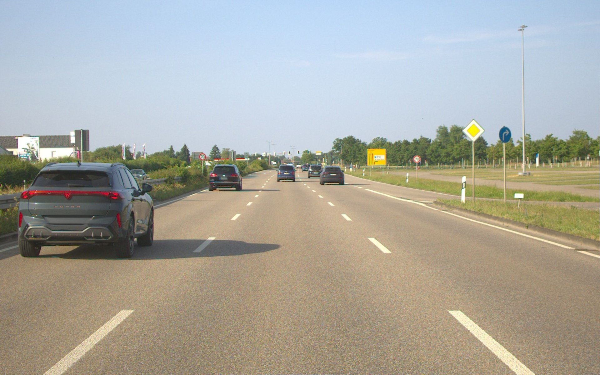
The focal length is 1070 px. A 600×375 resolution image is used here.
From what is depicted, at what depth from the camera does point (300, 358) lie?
8.46 metres

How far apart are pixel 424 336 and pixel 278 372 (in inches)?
86.4

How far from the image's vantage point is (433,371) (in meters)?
7.98

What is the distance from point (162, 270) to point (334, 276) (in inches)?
101

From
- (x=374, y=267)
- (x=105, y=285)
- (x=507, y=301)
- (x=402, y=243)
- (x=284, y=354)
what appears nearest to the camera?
(x=284, y=354)

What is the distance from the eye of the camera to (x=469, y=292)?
13.0 metres

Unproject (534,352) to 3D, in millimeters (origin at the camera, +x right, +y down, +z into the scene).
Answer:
(1934, 1371, 8759)

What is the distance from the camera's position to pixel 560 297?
1264 cm

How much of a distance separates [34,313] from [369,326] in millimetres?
3443

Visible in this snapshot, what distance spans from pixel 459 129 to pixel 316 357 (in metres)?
30.0

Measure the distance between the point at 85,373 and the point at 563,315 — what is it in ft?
17.6

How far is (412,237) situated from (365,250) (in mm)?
4001

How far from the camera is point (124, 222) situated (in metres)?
16.3

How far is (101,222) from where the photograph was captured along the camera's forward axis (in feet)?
52.7

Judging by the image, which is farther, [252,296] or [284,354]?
[252,296]

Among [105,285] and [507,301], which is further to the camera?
[105,285]

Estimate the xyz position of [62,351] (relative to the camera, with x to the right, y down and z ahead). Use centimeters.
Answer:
(-192, 135, 869)

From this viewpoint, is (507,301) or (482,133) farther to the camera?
(482,133)

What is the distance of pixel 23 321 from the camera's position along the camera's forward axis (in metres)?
10.4

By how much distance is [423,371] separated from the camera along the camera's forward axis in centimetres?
791

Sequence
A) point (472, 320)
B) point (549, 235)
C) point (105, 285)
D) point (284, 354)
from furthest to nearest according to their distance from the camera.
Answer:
point (549, 235) → point (105, 285) → point (472, 320) → point (284, 354)

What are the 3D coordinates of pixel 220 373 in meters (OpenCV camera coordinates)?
(-0.57, 1.38, 7.85)

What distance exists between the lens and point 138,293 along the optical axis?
1275cm
